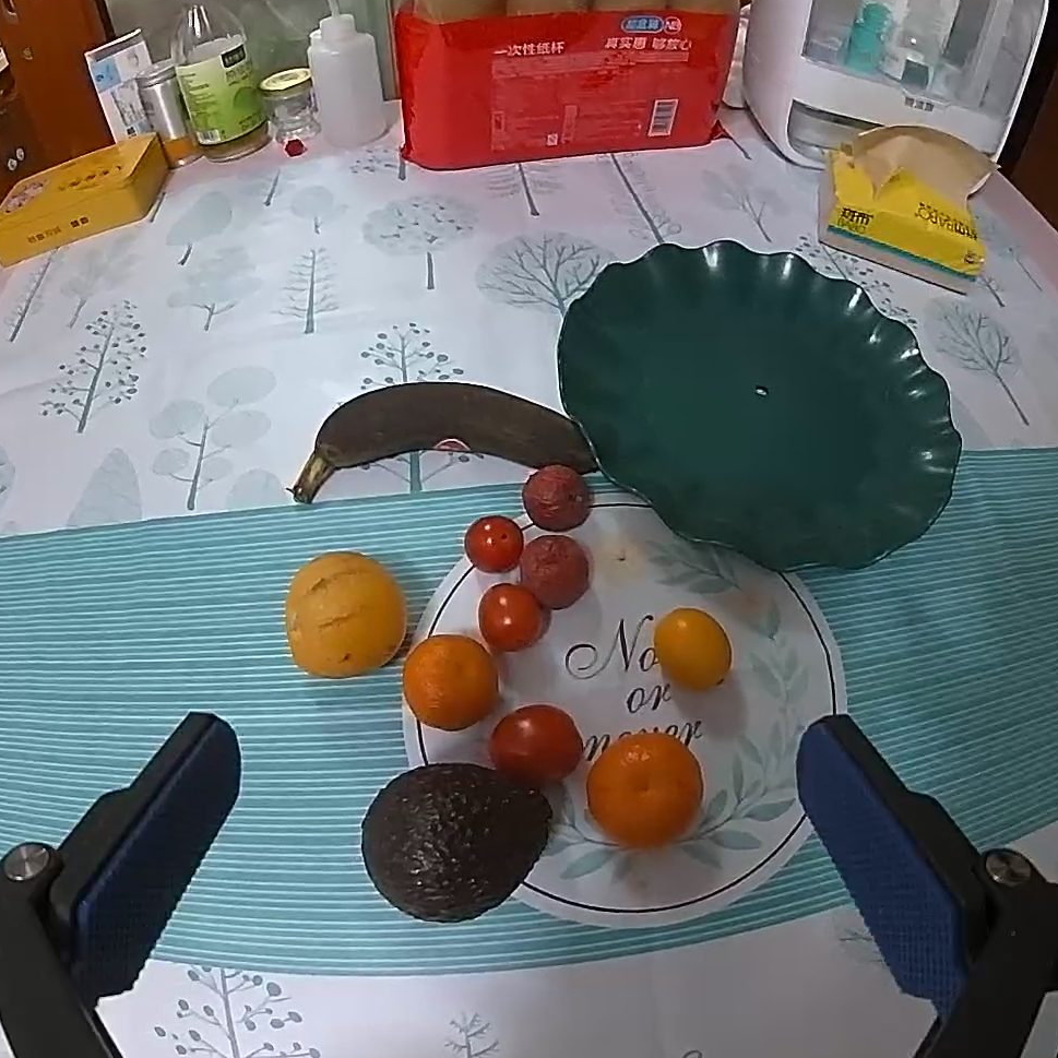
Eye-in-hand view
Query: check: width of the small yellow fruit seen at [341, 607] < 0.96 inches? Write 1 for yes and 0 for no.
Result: 0
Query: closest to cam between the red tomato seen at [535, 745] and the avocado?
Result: avocado
